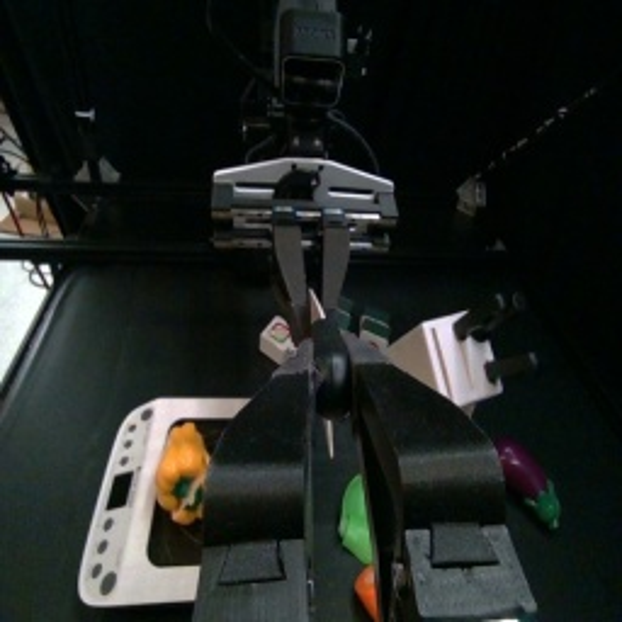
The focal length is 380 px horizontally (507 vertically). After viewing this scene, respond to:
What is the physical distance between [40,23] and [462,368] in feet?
2.130

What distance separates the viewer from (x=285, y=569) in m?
0.070

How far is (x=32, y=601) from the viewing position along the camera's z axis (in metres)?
0.296

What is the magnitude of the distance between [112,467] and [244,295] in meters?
0.261

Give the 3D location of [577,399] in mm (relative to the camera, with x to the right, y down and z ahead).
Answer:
(345, 89, 494)

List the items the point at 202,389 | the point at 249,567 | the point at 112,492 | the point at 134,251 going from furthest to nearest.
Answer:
the point at 134,251
the point at 202,389
the point at 112,492
the point at 249,567

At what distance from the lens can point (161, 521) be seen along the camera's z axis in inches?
12.68

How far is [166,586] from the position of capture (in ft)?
0.957

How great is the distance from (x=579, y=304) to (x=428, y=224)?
260 millimetres

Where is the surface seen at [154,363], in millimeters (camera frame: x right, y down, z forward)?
(-192, 49, 461)

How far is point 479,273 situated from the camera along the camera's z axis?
2.127 ft

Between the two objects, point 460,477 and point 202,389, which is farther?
point 202,389

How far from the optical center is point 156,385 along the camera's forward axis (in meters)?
0.441

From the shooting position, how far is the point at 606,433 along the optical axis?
1.516ft

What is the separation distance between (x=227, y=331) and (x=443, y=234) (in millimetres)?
408

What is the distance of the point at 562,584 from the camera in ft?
1.119

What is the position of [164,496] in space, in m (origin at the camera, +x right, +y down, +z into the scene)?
(-0.123, 0.116, 0.312)

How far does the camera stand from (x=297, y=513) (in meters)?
0.071

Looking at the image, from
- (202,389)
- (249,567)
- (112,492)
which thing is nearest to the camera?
(249,567)

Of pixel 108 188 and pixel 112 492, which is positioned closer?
pixel 112 492

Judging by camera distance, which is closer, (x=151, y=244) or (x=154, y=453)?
(x=154, y=453)

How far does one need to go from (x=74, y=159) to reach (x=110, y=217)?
0.334 feet

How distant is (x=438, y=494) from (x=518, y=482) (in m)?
0.383
